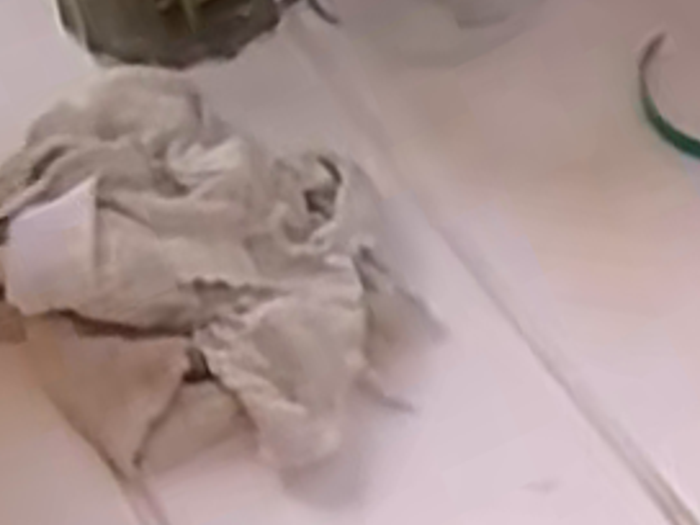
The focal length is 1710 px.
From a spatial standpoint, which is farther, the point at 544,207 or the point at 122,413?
the point at 544,207

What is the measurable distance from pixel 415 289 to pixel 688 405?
0.095m

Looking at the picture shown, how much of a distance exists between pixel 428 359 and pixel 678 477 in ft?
0.284

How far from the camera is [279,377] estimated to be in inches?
20.64

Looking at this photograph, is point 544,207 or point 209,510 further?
point 544,207

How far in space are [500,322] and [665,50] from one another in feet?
0.451

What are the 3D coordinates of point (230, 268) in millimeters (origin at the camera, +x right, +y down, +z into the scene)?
(-38, 2, 543)

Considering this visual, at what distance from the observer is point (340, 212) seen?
22.39 inches

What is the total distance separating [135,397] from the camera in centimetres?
53.8

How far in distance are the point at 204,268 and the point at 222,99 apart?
112 millimetres

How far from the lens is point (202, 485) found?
0.529 m

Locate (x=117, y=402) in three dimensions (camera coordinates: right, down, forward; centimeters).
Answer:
(-7.2, 4.3, 53.9)

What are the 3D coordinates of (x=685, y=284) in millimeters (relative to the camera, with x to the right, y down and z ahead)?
(113, 8, 571)

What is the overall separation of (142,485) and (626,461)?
14.9 cm

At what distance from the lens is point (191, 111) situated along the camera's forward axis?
59.6cm

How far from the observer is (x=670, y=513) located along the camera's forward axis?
518mm

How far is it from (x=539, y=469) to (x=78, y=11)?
0.257 meters

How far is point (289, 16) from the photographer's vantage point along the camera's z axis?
0.655 metres

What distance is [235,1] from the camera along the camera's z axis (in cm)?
64.0

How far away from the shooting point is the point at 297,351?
0.530m
